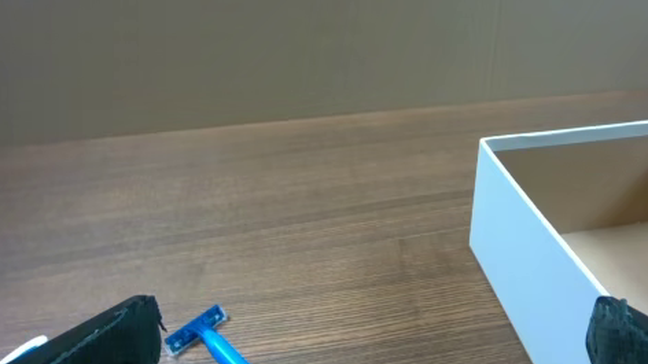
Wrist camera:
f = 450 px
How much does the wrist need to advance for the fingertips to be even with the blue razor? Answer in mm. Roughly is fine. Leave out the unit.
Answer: 148
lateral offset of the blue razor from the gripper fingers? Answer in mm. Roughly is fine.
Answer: 118 left
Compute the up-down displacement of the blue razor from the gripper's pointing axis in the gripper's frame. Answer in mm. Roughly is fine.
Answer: 160 down
